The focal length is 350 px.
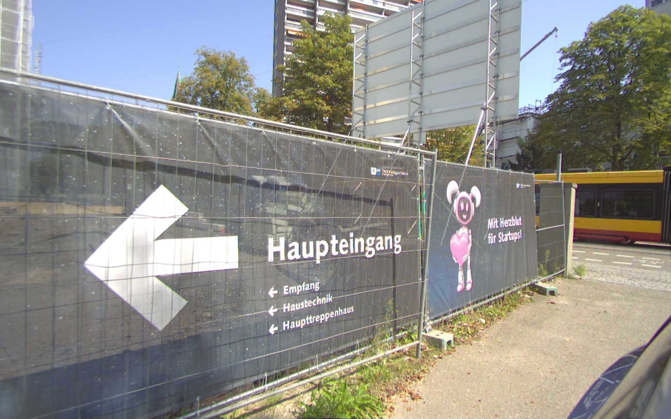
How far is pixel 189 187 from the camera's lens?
218cm

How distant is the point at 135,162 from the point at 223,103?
64 centimetres

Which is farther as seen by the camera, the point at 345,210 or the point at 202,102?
the point at 345,210

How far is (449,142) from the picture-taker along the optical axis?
31666 millimetres

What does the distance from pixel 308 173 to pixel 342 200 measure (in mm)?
414

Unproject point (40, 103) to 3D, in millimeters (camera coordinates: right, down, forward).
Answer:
(-1396, -473, 1666)

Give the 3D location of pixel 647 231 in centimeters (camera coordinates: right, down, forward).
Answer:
(1379, 110, 1511)

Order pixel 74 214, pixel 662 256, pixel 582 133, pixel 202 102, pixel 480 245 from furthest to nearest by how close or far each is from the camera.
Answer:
pixel 582 133 → pixel 662 256 → pixel 480 245 → pixel 202 102 → pixel 74 214

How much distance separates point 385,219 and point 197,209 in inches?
70.5

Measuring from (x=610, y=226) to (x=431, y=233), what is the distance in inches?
664

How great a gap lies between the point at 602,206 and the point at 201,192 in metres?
19.5

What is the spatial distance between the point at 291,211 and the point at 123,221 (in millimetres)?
1122

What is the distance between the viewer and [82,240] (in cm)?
176

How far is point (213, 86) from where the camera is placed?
220 centimetres

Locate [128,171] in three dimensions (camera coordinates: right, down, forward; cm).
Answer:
(-112, -18, 192)

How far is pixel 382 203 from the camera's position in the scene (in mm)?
3315

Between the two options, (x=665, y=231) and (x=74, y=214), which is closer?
(x=74, y=214)

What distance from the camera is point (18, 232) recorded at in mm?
1573

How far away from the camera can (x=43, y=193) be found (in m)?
1.65

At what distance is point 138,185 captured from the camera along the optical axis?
1963mm

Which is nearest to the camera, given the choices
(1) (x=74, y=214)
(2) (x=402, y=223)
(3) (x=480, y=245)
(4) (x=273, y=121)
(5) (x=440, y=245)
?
(1) (x=74, y=214)

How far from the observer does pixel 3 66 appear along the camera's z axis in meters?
1.43

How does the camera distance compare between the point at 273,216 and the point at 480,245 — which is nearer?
the point at 273,216
